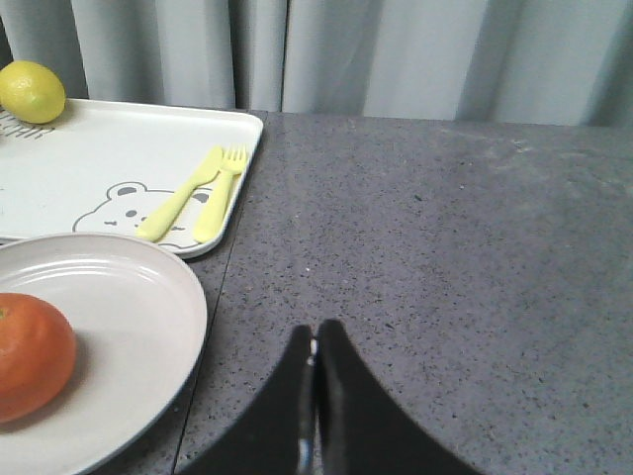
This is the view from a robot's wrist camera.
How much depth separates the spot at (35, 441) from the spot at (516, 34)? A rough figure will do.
~14 inches

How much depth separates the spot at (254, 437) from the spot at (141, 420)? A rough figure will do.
~8 inches

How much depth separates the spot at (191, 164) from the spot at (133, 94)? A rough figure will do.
~6 inches

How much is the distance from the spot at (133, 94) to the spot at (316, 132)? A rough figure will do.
~10 inches

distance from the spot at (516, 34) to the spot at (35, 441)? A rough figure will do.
~26 inches

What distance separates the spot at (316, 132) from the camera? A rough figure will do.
~24 inches

